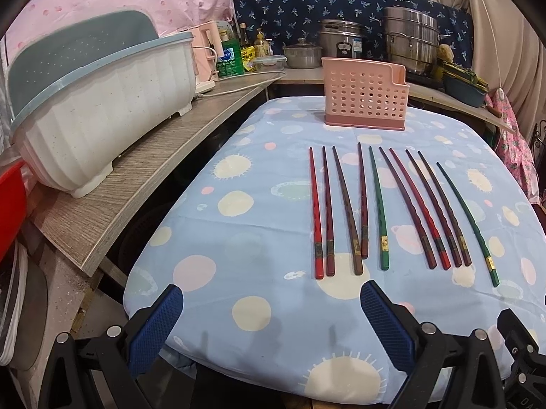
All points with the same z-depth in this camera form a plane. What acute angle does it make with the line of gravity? Approximately 43 degrees.
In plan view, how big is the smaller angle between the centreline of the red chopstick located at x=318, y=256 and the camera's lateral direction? Approximately 85 degrees.
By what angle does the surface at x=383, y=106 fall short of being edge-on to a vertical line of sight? Approximately 0 degrees.
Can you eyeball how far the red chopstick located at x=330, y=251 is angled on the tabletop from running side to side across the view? Approximately 82 degrees.
